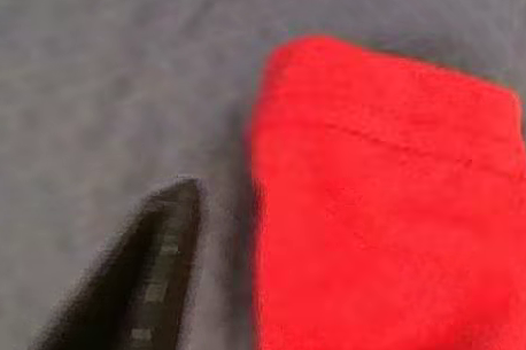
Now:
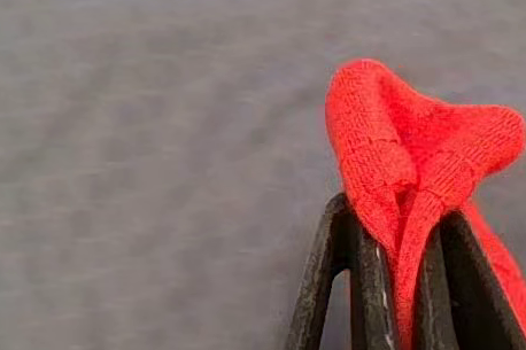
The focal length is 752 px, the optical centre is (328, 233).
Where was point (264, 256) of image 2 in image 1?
[208, 140]
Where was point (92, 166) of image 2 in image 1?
[37, 65]
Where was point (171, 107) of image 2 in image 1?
[106, 3]
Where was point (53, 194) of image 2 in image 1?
[3, 94]
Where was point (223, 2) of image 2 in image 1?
out of view
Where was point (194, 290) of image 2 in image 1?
[148, 176]
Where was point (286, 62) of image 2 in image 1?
out of view
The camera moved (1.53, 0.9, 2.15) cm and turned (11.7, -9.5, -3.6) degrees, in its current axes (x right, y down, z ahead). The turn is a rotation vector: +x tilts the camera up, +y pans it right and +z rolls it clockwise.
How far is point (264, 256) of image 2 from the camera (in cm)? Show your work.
Match in image 1: (208, 140)
Lens distortion: small
With the camera's turn undone = (208, 140) rotated by (-11.7, 9.5, 3.6) degrees = (335, 291)
Disparity in x = 335 - 264 = 71 px
Pixels from centre = 335 - 328 = 7 px
Depth = (focal length * move right - pixels from centre * move ahead) / disparity = (752 * 1.53 - 7 * 2.15) / 71 = (1150.56 - 15.05) / 71 = 1135.51 / 71 = 16.0 cm
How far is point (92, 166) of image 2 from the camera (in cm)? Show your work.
Match in image 1: (37, 65)
Lens distortion: small
With the camera's turn undone = (37, 65) rotated by (-11.7, 9.5, 3.6) degrees = (184, 213)
Disparity in x = 184 - 92 = 92 px
Pixels from centre = 184 - 328 = -144 px
Depth = (focal length * move right - pixels from centre * move ahead) / disparity = (752 * 1.53 - (-144) * 2.15) / 92 = (1150.56 - (-309.6)) / 92 = 1460.16 / 92 = 15.9 cm
